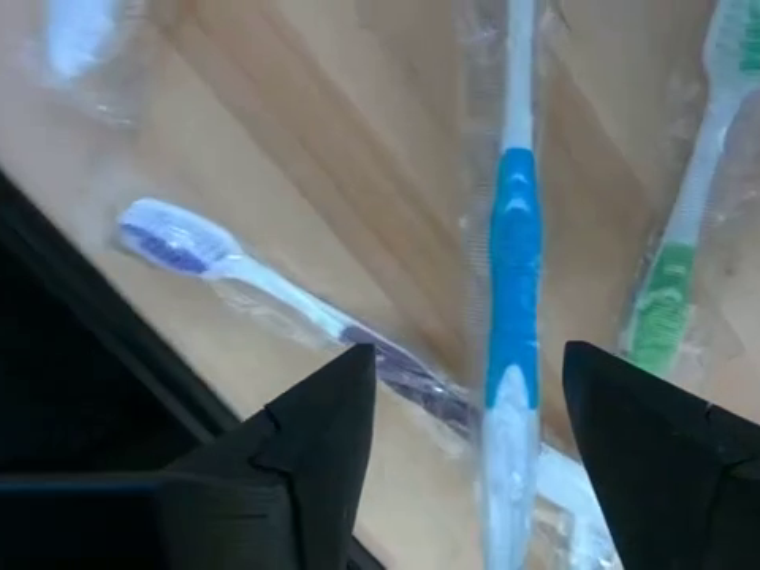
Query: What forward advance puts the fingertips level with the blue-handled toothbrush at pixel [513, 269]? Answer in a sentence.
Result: In the gripper's forward direction, the gap from the tips to the blue-handled toothbrush at pixel [513, 269] measures 1.3 cm.
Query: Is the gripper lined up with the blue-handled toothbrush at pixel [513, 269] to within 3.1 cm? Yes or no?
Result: Yes.
